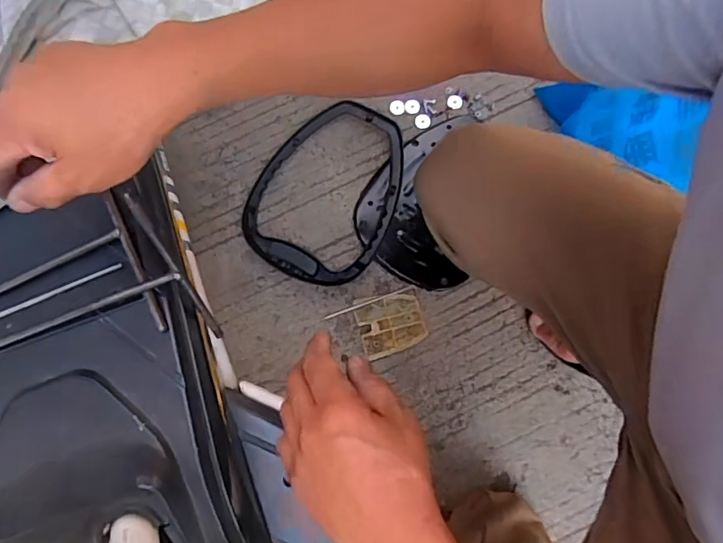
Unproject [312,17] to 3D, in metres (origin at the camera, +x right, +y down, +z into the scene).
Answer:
(-0.031, -0.159, 0.309)

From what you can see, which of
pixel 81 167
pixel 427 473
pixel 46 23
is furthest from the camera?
pixel 46 23

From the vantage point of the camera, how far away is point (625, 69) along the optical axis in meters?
0.309

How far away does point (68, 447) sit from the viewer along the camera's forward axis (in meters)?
0.405

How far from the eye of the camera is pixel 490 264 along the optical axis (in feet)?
2.044

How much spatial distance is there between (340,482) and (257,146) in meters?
0.629

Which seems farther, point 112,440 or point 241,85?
point 112,440

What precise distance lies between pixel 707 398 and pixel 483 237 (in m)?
0.318

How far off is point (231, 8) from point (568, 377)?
0.722 metres

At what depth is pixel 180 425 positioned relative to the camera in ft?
1.389

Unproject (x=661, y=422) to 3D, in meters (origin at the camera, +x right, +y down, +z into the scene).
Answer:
(0.208, 0.105, 0.393)

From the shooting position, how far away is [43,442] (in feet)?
1.328

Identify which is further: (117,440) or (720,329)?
(117,440)

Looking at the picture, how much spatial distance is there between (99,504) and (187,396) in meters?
0.098

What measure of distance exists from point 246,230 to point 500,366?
0.457 meters

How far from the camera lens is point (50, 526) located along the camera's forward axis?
37.2 cm

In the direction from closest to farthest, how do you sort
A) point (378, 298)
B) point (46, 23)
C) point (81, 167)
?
point (81, 167) → point (46, 23) → point (378, 298)

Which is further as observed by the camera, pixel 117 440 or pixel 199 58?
pixel 117 440

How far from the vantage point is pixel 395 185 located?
83.4cm

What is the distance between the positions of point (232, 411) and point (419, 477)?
9.21 inches

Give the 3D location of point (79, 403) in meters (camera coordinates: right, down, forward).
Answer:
(-0.235, 0.110, 0.414)

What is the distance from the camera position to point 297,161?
2.764ft

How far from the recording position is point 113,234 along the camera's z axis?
17.32 inches
